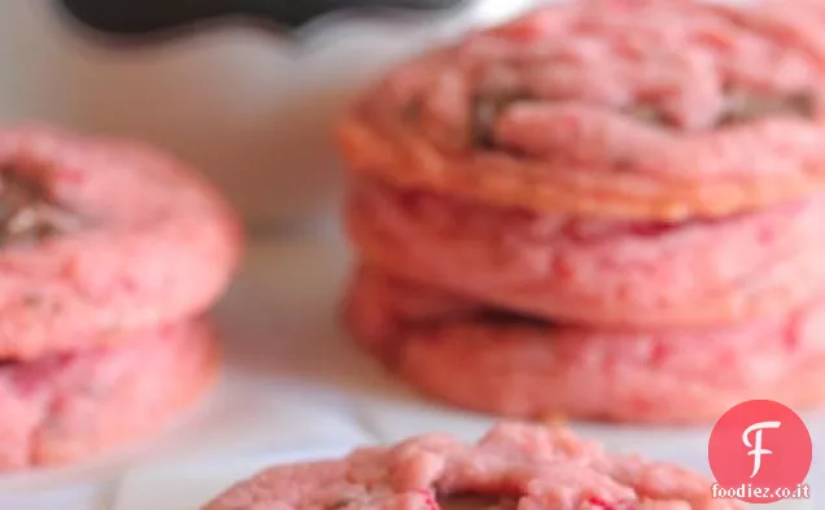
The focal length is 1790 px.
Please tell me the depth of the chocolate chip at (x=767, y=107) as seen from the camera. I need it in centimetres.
26.3 centimetres or so.

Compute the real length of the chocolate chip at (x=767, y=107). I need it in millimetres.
About 14 millimetres, I think.

